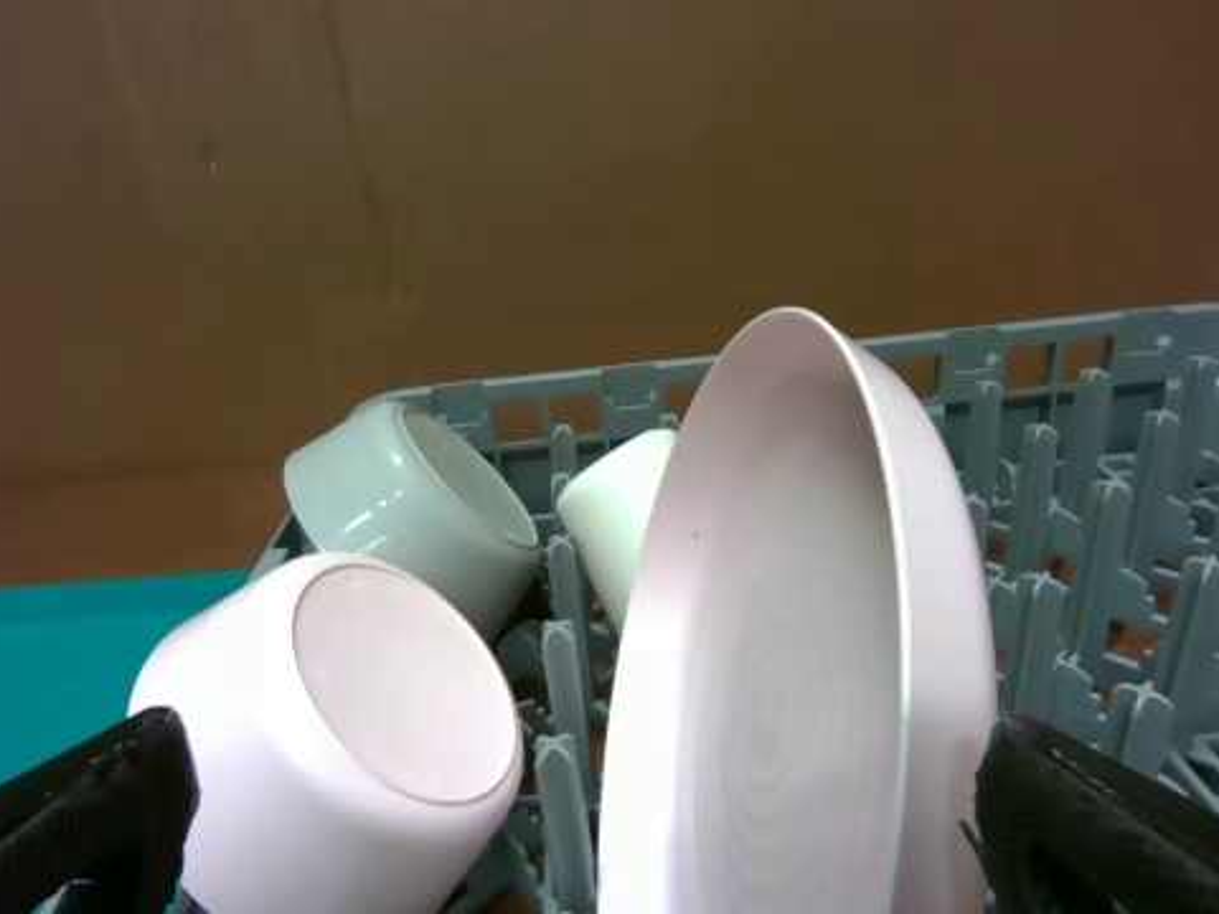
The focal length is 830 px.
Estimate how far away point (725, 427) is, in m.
0.234
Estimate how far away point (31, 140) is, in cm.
54.8
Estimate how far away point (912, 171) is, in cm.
54.4
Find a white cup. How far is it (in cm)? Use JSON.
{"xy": [399, 496], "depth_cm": 30.3}
